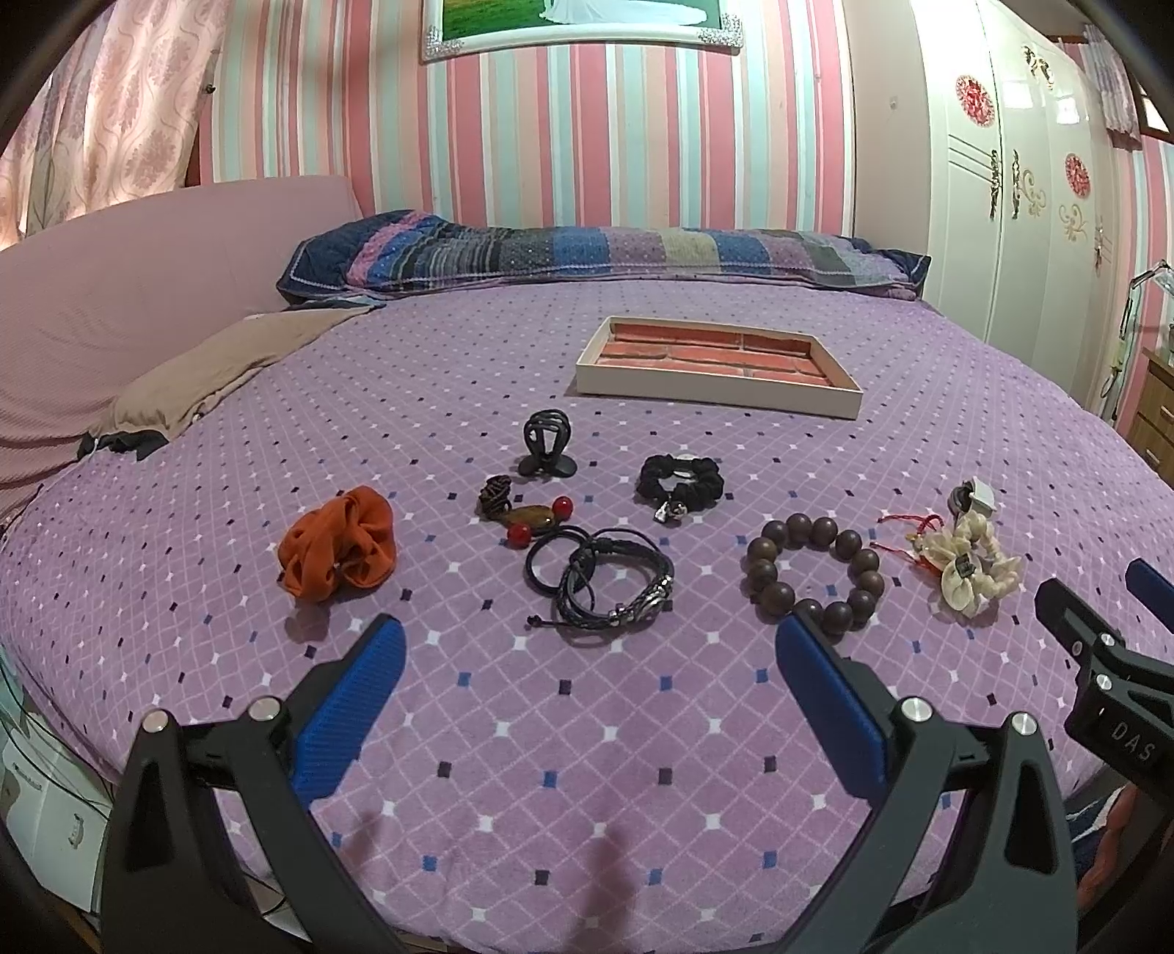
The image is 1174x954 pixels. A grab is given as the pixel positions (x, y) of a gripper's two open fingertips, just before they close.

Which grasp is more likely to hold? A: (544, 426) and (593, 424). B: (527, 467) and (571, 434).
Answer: B

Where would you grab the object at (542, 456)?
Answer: [[523, 451], [577, 451]]

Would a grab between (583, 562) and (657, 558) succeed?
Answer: No

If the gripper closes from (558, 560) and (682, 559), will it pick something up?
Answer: Yes

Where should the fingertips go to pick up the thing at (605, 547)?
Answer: [[575, 540], [654, 631]]

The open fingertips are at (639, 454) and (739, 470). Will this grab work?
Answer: No

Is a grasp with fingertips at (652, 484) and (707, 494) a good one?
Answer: No

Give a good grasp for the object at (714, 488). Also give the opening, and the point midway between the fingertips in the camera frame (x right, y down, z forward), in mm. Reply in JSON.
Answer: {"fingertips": [[625, 479], [735, 499]], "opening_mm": 85, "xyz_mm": [69, 6, 335]}

